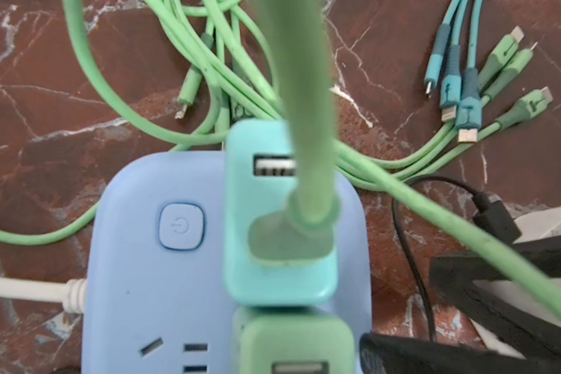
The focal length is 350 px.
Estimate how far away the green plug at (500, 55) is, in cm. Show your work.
Physical size ≈ 3.6 cm
Edge pixels: (478, 82), (521, 30)
Apparent size = √((521 - 478)² + (82 - 30)²) = 67 px
Distance = focal length · physical size / apparent size = 350 · 3.6 / 67 = 18.8 cm
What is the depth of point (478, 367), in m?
0.08
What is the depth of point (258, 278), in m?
0.07
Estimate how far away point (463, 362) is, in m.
0.08
